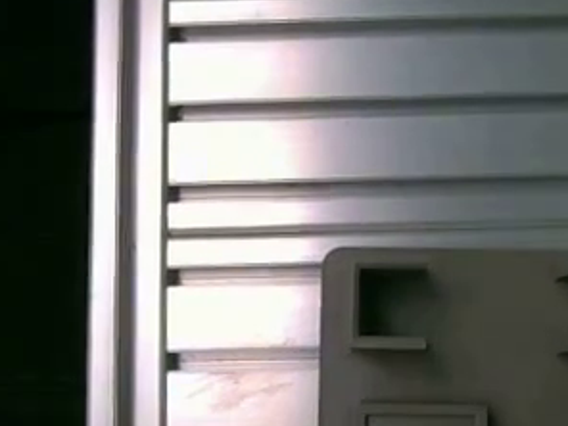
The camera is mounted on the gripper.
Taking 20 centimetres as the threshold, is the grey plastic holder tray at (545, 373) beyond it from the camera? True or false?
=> true
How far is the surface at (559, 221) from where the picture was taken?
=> 34.7 centimetres
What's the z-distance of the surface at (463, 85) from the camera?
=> 36.5 centimetres
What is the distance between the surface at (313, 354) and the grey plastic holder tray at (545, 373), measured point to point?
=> 10.7 centimetres
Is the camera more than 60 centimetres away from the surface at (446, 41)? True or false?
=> false
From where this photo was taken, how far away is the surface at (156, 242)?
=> 37.3 centimetres
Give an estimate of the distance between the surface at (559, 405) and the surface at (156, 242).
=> 20.3 centimetres
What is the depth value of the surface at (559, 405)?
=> 32.4 centimetres
